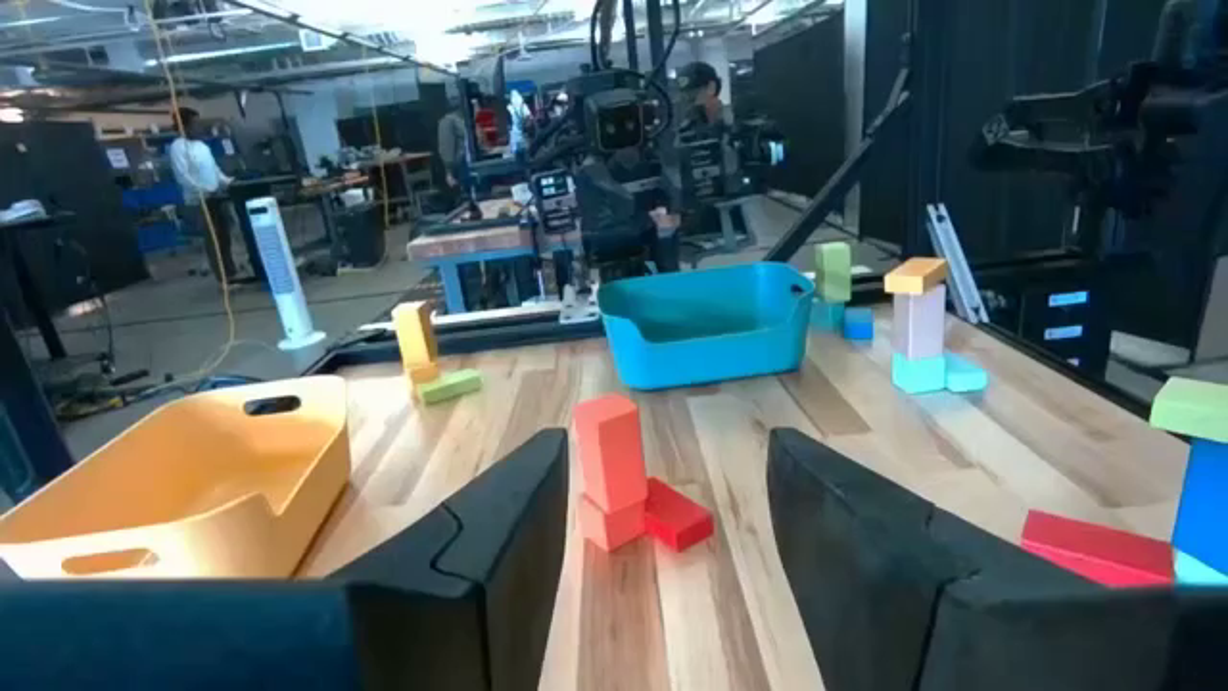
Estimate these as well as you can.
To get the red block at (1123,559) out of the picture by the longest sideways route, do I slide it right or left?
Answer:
left
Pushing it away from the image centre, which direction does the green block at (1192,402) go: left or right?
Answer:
right
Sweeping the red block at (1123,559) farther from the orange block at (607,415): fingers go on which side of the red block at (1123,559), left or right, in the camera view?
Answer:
left
